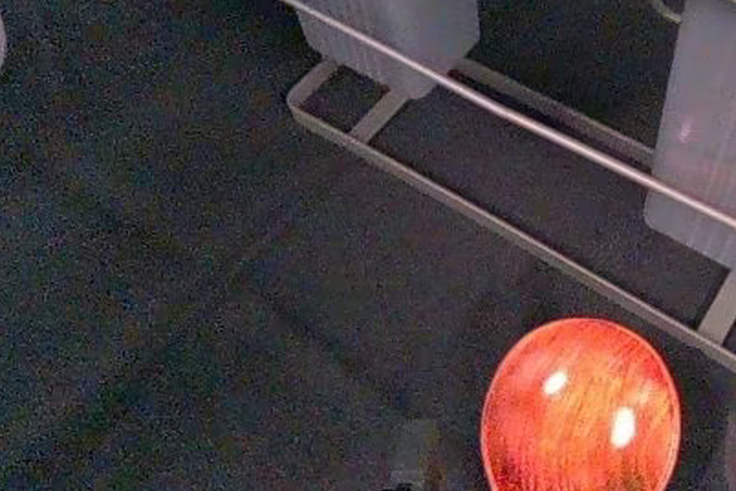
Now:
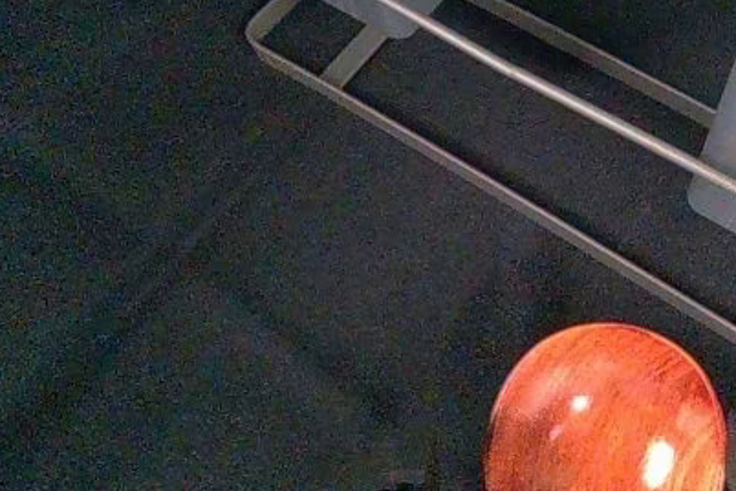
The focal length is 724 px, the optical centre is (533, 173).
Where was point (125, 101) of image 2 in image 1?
[185, 152]
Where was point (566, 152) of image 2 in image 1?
[551, 193]
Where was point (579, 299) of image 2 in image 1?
[562, 308]
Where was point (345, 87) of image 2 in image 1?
[369, 141]
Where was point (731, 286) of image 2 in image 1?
[688, 298]
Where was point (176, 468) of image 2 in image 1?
[221, 446]
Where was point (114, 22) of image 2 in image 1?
[178, 89]
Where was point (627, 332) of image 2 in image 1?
[597, 326]
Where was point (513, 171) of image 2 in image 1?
[507, 207]
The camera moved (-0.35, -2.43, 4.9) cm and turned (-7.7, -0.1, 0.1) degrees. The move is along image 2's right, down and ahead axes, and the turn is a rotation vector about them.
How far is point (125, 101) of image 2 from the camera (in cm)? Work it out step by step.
In image 1: (185, 152)
Lens distortion: small
With the camera's turn undone = (185, 152) rotated by (7.7, 0.1, -0.1) degrees = (182, 54)
Shift in x = 182 - 125 = 57 px
Pixels from centre = 182 - 533 = -351 px
Depth = (focal length × move right - pixels from centre × move ahead) / shift = (724 × (-0.35) - (-351) × 4.9) / 57 = (-253.4 - (-1719.9)) / 57 = 1466.5 / 57 = 25.7 cm
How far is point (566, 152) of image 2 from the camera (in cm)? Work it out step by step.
In image 1: (551, 193)
Lens distortion: small
With the camera's turn undone = (551, 193) rotated by (7.7, 0.1, -0.1) degrees = (552, 95)
Shift in y = 95 - 152 = -57 px
Pixels from centre = 95 - 173 = -78 px
Depth = (focal length × move down - pixels from centre × move ahead) / shift = (724 × (-2.43) - (-78) × 4.9) / (-57) = (-1759.32 - (-382.2)) / (-57) = -1377.12 / (-57) = 24.2 cm
